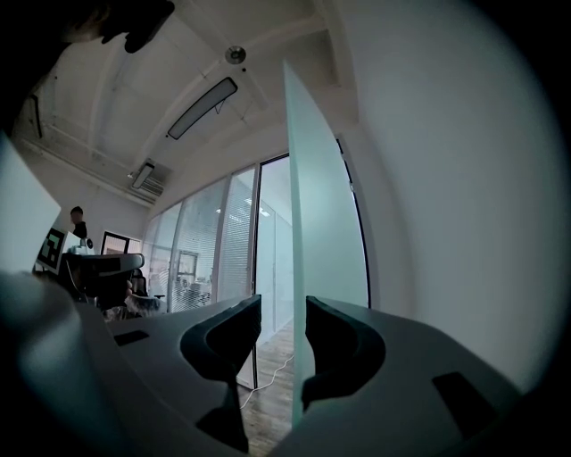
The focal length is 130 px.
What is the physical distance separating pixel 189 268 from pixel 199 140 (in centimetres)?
252.3

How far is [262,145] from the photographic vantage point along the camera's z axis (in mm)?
1500

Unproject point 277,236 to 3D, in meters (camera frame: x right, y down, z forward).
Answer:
(-0.060, 0.071, 1.143)

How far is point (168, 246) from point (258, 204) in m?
1.930

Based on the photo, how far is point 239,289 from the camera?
111.5cm

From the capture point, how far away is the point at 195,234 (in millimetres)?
1583

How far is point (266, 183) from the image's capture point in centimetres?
134.9

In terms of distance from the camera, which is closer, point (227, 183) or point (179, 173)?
point (227, 183)

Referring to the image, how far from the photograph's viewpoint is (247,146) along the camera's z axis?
1.626 m

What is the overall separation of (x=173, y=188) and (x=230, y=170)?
6.509ft

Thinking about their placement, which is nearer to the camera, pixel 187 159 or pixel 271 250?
pixel 271 250

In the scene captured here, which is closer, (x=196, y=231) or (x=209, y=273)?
(x=209, y=273)

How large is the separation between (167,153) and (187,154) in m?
0.533

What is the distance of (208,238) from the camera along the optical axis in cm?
144.4

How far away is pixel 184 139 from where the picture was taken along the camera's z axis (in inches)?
84.07

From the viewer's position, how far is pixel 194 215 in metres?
1.714

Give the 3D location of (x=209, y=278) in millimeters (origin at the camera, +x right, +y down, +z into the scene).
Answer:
(-807, 527, 1288)
